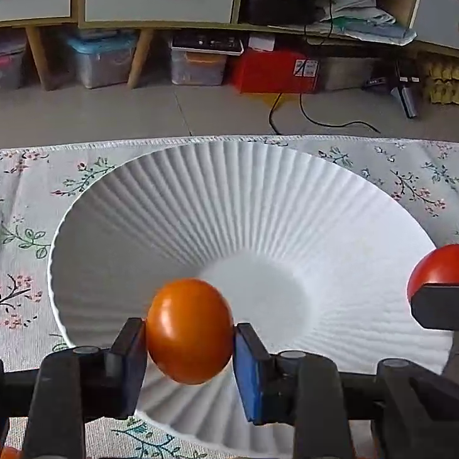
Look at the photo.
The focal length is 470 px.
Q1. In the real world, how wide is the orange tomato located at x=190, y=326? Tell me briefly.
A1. Close to 26 millimeters.

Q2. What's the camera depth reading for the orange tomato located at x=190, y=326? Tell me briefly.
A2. About 136 millimeters.

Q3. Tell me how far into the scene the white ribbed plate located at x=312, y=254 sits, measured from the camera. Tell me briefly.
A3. Roughly 274 millimeters from the viewpoint.

